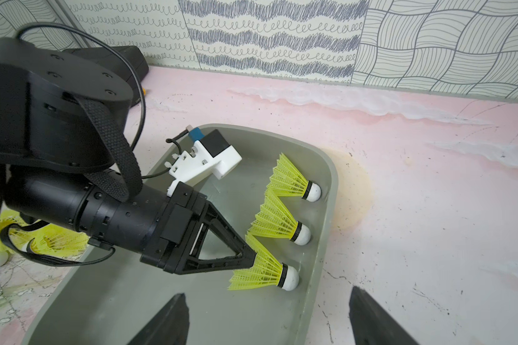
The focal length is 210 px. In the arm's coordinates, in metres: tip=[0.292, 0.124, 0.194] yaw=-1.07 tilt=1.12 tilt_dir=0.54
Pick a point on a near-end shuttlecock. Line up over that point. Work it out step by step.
Near-end shuttlecock: pixel (262, 273)
Going straight down, the gripper lands at: (280, 335)
Error right in the image: about -0.017 m
Error up in the image: about 0.052 m
Image right, in the arm's axes = (cos(yaw), sin(yaw)) = (cos(-1.07), sin(-1.07)) = (0.480, -0.877)
Image up, in the arm's axes = (-sin(yaw), cos(yaw)) = (0.877, 0.480)
Move = error right * image right + error up * image up = -0.017 * (0.480, -0.877) + 0.052 * (0.877, 0.480) = (0.037, 0.040) m
Target = tip + move = (0.292, 0.124) + (0.037, 0.040) = (0.329, 0.164) m
Distance to move = sqrt(0.037^2 + 0.040^2) = 0.054 m
Lined up before the move (within 0.02 m)? 0.054 >= 0.02, so no
